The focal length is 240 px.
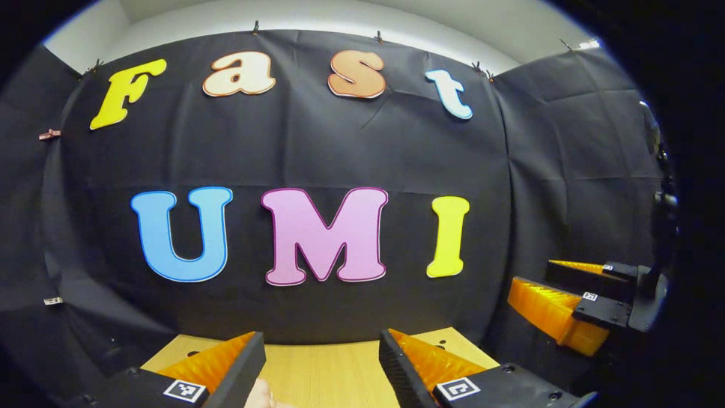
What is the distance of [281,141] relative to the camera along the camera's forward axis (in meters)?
0.641

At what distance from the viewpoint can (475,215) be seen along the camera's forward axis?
793 mm

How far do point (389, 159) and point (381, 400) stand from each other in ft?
2.539

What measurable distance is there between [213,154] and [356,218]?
1.536 feet

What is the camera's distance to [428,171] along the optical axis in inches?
29.78

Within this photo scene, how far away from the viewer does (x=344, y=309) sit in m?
0.695

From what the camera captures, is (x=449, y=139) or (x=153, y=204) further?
(x=449, y=139)

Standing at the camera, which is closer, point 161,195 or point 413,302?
point 161,195

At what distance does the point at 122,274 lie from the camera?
1.601 feet

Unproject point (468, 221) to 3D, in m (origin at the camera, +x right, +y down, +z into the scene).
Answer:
(0.372, 0.059, 0.788)

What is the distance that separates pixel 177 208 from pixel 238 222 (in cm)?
20.6

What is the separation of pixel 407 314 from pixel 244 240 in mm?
597

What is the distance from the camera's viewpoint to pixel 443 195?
30.25 inches

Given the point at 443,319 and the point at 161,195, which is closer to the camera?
the point at 161,195

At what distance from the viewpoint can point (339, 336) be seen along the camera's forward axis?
0.697m

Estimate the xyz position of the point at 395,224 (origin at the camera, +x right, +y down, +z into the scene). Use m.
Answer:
(0.101, 0.068, 0.728)

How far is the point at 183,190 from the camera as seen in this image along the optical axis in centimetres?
56.3

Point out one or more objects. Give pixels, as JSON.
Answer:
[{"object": "yellow wooden table", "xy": [336, 389]}]
